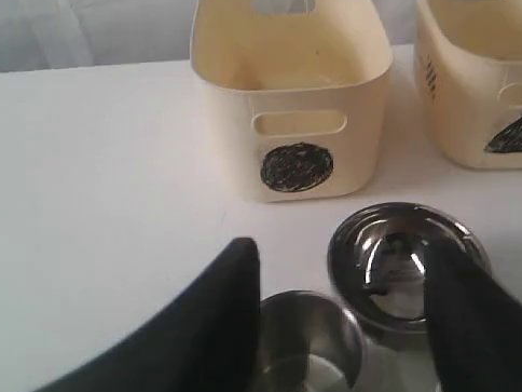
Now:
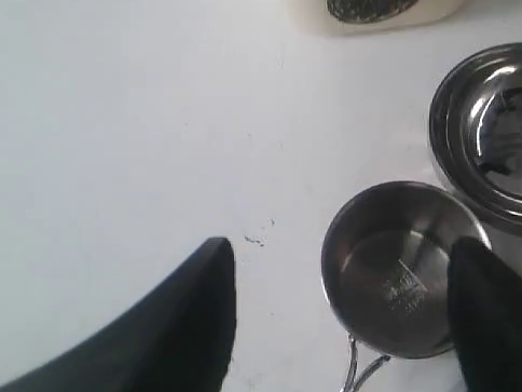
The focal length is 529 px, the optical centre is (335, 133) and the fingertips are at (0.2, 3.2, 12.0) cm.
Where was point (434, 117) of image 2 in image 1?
[331, 251]
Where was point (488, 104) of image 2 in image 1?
[375, 246]
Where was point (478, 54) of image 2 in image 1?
[366, 209]
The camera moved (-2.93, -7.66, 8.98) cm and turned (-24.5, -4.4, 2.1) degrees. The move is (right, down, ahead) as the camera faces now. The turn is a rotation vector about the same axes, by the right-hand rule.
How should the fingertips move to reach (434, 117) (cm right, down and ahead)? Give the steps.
Same point in image 1: (331, 251)
Lens distortion: small
Corrected for the turn = (331, 251) rotated by (24.5, 4.4, -2.1) degrees = (372, 21)
Shift in y = 21 - 117 = -96 px
Pixels from centre = 21 - 133 = -112 px
Depth = (focal length × move down - pixels from centre × move ahead) / shift = (529 × (-7.66) - (-112) × 8.98) / (-96) = (-4052.14 - (-1005.76)) / (-96) = -3046.38 / (-96) = 31.7 cm
Right of the camera = (x - centre x) × depth / focal length = (434 - 335) × 31.7 / 529 = 5.9 cm
Down from the camera = (y - centre y) × depth / focal length = (117 - 133) × 31.7 / 529 = -1.0 cm
Offset = (right, down, depth) - fingertips = (5.9, -1.0, 31.7) - (0.2, 3.2, 12.0) = (5.7, -4.2, 19.7) cm
Would the fingertips close on that exact spot? no
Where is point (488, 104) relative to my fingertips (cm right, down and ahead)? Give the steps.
Same point in image 1: (375, 246)
Lens distortion: small
Corrected for the turn = (375, 246) rotated by (24.5, 4.4, -2.1) degrees = (417, 14)
Shift in y = 14 - 104 = -90 px
Pixels from centre = 14 - 133 = -119 px
Depth = (focal length × move down - pixels from centre × move ahead) / shift = (529 × (-7.66) - (-119) × 8.98) / (-90) = (-4052.14 - (-1068.62)) / (-90) = -2983.52 / (-90) = 33.2 cm
Right of the camera = (x - centre x) × depth / focal length = (488 - 335) × 33.2 / 529 = 9.6 cm
Down from the camera = (y - centre y) × depth / focal length = (104 - 133) × 33.2 / 529 = -1.8 cm
Offset = (right, down, depth) - fingertips = (9.6, -1.8, 33.2) - (0.2, 3.2, 12.0) = (9.4, -5.0, 21.2) cm
Would the fingertips close on that exact spot? no
